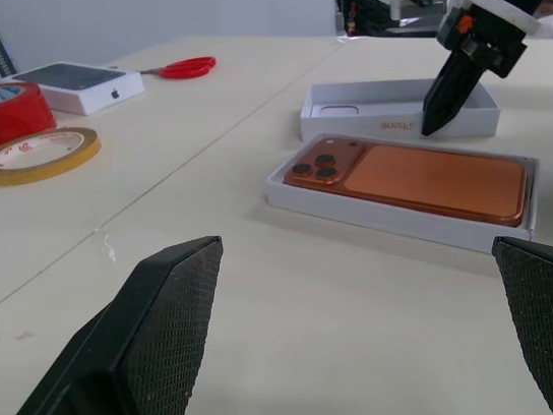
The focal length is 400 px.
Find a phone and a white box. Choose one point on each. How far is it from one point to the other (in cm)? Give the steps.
Phone: at (491, 197), depth ≈ 24.8 cm
White box: at (474, 235), depth ≈ 23.4 cm
Gap in the image plane ≈ 2.8 cm
Depth gap = 24.8 − 23.4 = 1.4 cm
Distance = √(gap in the image plane² + depth gap²) = √(2.8² + 1.4²) = 3.1 cm
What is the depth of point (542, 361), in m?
0.080
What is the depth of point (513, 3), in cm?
27.5
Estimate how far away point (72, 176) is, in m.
0.360
